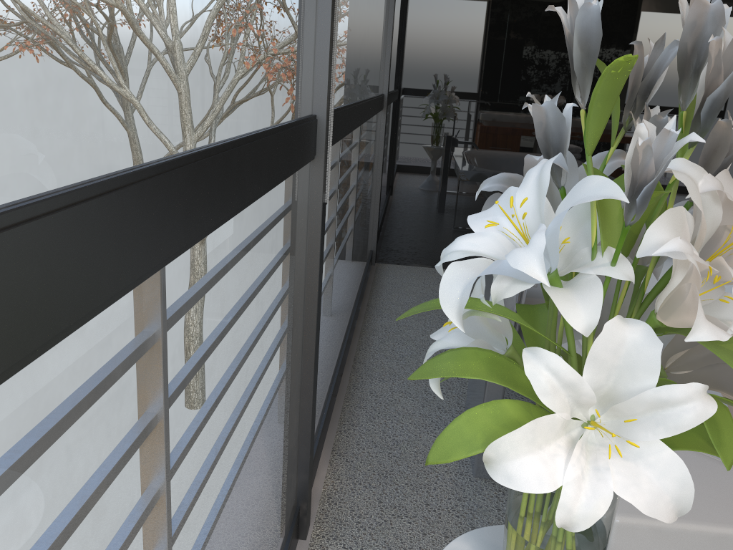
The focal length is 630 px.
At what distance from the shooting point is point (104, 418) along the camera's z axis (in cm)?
173

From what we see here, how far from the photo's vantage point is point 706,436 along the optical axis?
0.75 meters

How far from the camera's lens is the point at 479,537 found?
101 cm

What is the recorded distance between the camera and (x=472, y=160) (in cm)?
397

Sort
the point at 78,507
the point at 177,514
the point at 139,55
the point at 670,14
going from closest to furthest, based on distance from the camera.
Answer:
the point at 139,55 < the point at 177,514 < the point at 78,507 < the point at 670,14

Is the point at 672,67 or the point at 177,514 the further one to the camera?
the point at 672,67

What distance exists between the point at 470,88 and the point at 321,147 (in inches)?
107

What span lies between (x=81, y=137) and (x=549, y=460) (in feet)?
5.64

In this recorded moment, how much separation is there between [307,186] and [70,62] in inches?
462

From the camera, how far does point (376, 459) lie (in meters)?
2.03

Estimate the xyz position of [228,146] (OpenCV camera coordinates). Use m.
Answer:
(-0.16, -0.14, 0.73)

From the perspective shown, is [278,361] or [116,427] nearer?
[278,361]

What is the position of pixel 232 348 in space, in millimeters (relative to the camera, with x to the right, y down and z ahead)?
(-301, 180, 1433)

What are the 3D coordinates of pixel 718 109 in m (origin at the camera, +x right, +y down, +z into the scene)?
(0.35, -0.16, 0.63)

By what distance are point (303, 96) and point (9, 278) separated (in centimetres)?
214

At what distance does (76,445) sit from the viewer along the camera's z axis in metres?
1.75

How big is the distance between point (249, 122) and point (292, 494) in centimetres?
119

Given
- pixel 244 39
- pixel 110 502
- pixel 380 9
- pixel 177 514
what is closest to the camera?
pixel 110 502

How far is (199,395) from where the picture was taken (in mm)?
8300

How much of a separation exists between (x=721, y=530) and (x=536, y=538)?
0.43 m

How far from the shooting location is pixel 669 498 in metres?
0.61

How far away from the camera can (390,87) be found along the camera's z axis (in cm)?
388

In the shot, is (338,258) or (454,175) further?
(454,175)
